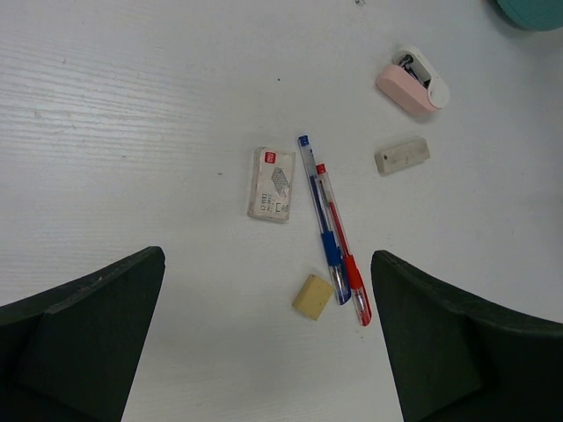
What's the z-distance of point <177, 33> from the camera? 25.7 cm
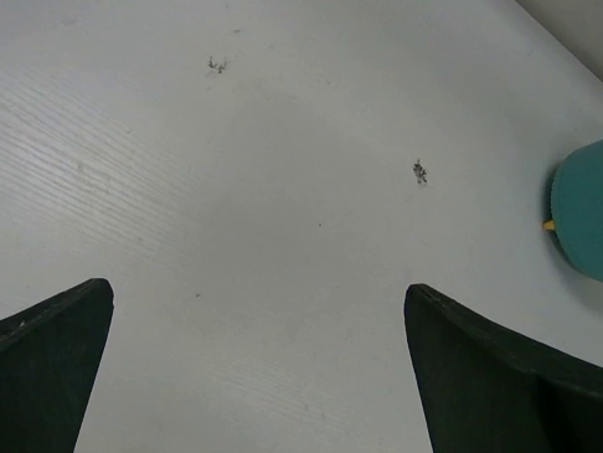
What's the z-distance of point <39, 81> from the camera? 29.9 cm
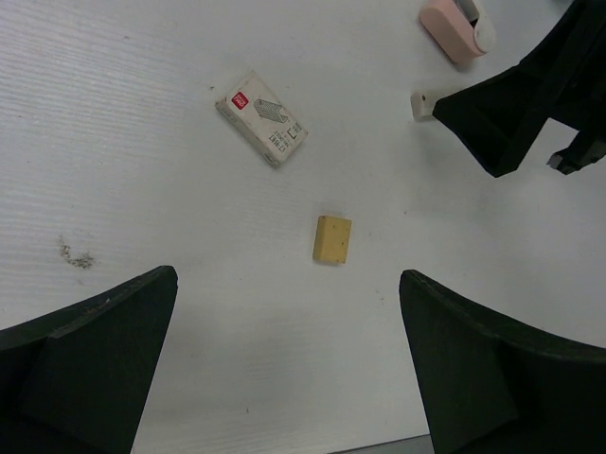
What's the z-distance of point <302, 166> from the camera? 26.2 cm
